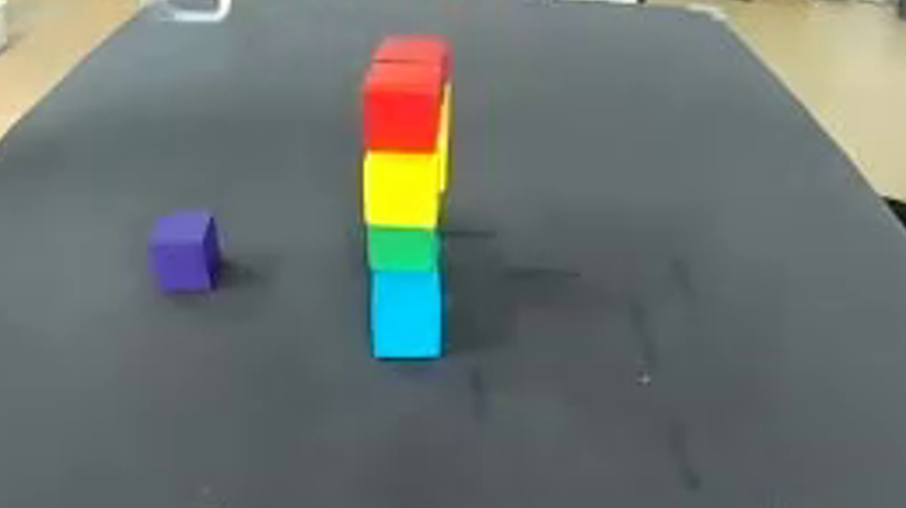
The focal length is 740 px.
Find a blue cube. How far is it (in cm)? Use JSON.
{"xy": [407, 299], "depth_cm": 32.3}
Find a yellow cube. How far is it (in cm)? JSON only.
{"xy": [400, 180], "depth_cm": 30.2}
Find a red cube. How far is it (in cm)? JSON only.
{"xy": [400, 89], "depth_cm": 29.0}
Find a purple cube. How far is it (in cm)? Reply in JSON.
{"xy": [183, 246], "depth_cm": 34.2}
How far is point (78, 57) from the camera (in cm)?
267.7
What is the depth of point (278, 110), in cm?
53.5
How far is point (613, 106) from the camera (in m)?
0.576
